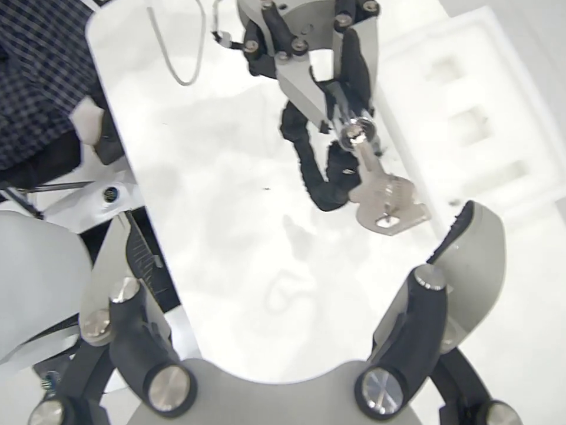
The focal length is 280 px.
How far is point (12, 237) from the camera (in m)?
0.349
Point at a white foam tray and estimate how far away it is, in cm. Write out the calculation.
Location: (509, 90)
Opposite edges: (430, 23), (518, 218)
Span in the image = √((518 − 430)² + (218 − 23)²) = 214 px
Actual span ≈ 31.7 cm
Distance from the camera = focal length × actual span ÷ span in the image = 280 × 31.7 ÷ 214 = 41.5 cm
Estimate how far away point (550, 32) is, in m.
0.964
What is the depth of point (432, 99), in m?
0.414
